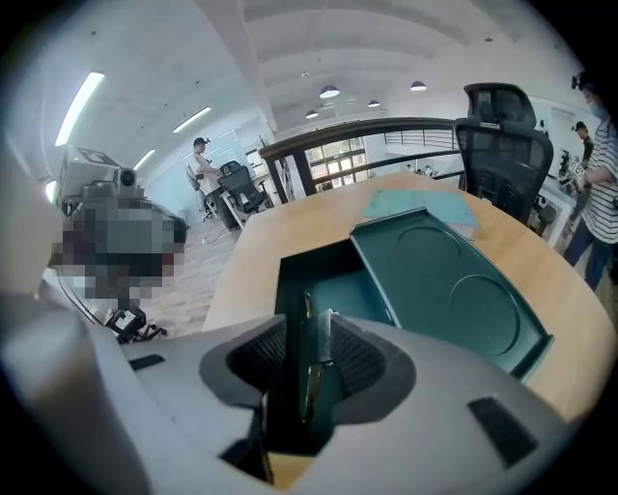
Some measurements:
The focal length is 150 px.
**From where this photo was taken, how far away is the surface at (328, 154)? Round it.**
Seen from the camera, the surface at (328, 154) lies at a depth of 222 inches.

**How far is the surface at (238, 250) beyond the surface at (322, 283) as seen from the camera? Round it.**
The extra depth of the surface at (238, 250) over the surface at (322, 283) is 7 inches.

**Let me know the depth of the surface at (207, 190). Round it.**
The photo places the surface at (207, 190) at a depth of 82 inches.

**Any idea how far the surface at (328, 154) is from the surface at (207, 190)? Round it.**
Between the surface at (328, 154) and the surface at (207, 190), the distance is 209 inches.

